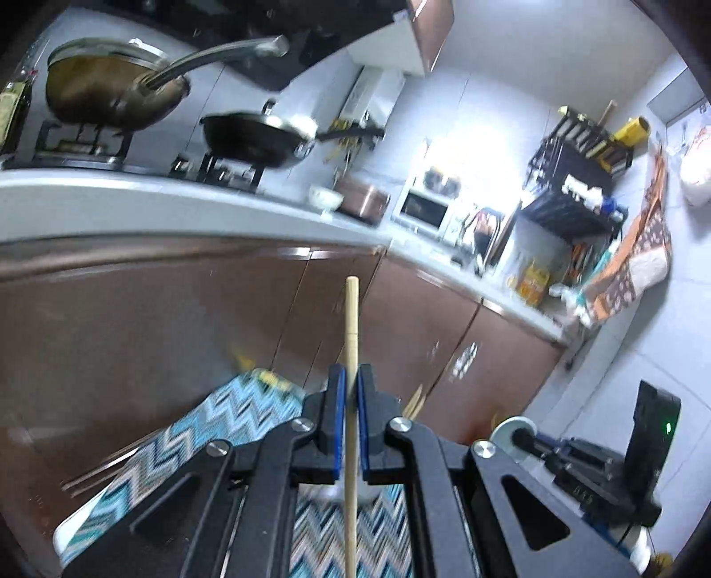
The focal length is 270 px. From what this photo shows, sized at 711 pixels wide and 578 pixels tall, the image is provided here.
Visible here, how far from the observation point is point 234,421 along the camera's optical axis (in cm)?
40.2

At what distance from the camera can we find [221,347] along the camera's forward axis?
1.378ft

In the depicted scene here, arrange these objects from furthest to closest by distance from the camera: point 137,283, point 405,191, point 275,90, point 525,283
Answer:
point 405,191 > point 525,283 > point 275,90 > point 137,283

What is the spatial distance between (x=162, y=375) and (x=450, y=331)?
1020mm

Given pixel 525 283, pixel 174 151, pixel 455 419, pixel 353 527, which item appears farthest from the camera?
pixel 525 283

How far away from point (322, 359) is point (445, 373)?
0.53m

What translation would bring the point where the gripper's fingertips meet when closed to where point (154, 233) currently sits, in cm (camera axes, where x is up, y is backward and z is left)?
(10.1, -8.7, 19.9)

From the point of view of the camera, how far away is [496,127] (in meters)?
1.31

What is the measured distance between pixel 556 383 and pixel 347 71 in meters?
1.79

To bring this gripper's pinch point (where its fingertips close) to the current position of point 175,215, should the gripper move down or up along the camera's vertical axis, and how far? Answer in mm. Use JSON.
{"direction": "up", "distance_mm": 121}

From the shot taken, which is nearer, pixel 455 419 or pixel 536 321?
pixel 536 321

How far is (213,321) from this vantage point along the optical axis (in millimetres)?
376

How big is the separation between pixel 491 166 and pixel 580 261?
810mm

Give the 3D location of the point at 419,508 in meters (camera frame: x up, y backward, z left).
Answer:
(-0.046, -0.046, -0.015)

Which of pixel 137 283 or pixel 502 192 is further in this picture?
pixel 502 192

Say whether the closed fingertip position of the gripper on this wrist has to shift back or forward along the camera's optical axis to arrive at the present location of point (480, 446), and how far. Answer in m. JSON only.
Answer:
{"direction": "back", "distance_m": 0.065}

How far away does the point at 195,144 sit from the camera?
676 mm

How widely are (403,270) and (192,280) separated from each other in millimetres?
913

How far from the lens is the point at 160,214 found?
0.692ft

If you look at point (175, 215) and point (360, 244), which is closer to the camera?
point (175, 215)

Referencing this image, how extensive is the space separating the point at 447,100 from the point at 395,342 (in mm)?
1590

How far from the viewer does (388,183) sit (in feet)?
5.24

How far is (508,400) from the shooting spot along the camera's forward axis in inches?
39.70

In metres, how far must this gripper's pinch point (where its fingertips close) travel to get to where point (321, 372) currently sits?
1.05

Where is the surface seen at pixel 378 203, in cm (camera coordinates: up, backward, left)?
(52.7, -143.8, -14.9)

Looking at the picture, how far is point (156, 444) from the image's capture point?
27.8 cm

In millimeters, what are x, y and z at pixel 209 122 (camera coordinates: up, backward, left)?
(424, -487, 342)
